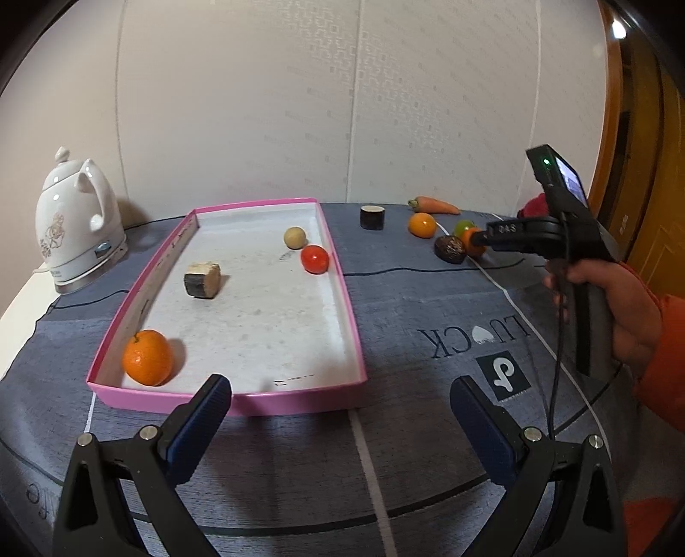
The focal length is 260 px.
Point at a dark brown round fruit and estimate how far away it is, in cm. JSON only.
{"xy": [450, 248], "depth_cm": 28.6}
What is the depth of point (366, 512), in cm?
10.0
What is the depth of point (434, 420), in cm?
14.5
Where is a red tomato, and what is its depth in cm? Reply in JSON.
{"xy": [315, 258], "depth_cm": 24.6}
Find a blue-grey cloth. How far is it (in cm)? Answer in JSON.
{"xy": [277, 484], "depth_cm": 11.0}
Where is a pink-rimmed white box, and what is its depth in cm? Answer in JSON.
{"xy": [277, 329], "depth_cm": 19.8}
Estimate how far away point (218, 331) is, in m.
0.192
